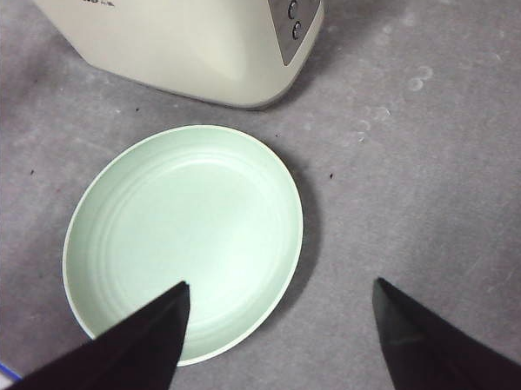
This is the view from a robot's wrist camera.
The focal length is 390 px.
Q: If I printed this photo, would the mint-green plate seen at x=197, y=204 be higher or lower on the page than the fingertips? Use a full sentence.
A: The mint-green plate seen at x=197, y=204 is higher in the photo.
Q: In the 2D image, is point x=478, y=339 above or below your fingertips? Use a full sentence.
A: In the 2D image, point x=478, y=339 is below the fingertips.
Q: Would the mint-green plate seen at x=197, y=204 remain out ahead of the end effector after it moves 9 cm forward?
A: yes
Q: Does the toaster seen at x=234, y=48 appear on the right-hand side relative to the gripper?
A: no
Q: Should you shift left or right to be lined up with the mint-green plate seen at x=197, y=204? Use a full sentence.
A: To center on the mint-green plate seen at x=197, y=204, the arm must translate left.
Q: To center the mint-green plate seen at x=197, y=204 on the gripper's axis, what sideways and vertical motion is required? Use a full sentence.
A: The in-plane displacement from the gripper axis to the mint-green plate seen at x=197, y=204 amounts to 7.5 cm left and 5.9 cm down.
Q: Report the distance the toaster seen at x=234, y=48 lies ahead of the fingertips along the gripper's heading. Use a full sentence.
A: The toaster seen at x=234, y=48 lies ahead of the gripper tips, along the gripper axis, by 21.4 cm.
